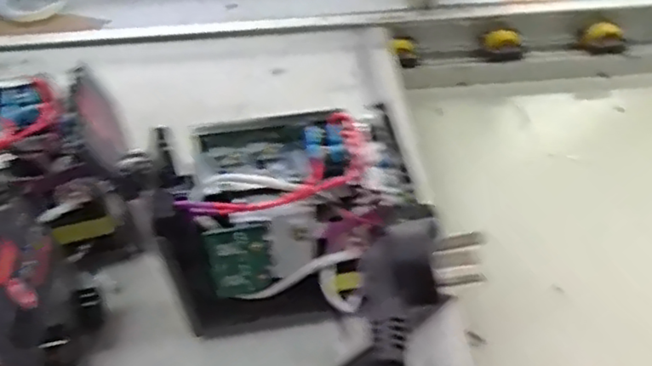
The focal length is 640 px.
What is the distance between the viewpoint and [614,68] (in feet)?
2.97

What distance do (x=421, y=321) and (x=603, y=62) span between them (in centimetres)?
53.5

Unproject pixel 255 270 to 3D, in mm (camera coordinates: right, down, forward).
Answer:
(-59, 73, 536)

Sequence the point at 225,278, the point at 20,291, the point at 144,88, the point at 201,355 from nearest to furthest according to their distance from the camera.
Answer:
the point at 20,291 < the point at 225,278 < the point at 201,355 < the point at 144,88

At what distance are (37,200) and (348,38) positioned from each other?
475 millimetres

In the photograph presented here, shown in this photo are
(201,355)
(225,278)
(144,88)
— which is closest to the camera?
(225,278)

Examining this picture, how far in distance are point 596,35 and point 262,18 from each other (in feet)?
1.59

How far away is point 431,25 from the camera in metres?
0.90

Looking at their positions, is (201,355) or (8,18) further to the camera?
(8,18)

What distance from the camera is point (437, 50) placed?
2.951ft

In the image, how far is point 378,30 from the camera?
88.8 cm

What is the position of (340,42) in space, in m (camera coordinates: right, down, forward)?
(0.021, -0.194, 0.882)

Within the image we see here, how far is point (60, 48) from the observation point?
89.0 centimetres

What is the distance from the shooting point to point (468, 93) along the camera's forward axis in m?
0.90

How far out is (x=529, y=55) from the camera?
0.91 meters

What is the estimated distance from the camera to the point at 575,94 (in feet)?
3.00

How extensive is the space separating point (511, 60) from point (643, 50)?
0.615 feet

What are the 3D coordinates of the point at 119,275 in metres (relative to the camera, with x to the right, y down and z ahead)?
(-0.202, 0.091, 0.624)

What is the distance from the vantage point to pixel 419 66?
0.89 meters

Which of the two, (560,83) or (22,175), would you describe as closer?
(22,175)

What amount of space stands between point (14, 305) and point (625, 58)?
0.83 meters

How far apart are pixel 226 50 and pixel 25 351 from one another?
524mm

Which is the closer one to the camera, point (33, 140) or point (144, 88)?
point (33, 140)
